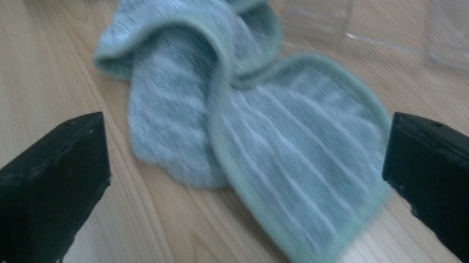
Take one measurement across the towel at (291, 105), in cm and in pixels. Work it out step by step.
Physical span ≈ 14.0 cm
Edges: (130, 105), (381, 105)
Span in the image = 381 - 130 = 251 px
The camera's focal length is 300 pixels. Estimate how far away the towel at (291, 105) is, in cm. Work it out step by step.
Depth = focal length · physical span / span in the image = 300 · 14.0 / 251 = 16.7 cm
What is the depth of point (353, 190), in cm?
14.7
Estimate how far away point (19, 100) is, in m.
0.198
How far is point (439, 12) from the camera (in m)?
0.213
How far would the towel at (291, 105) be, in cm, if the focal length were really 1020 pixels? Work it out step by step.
Depth = focal length · physical span / span in the image = 1020 · 14.0 / 251 = 56.9 cm
